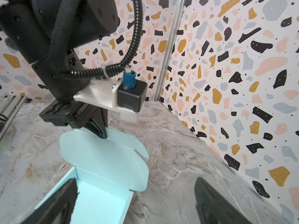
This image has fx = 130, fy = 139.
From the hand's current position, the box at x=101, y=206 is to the left.
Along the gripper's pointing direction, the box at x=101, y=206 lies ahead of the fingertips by 4 inches.
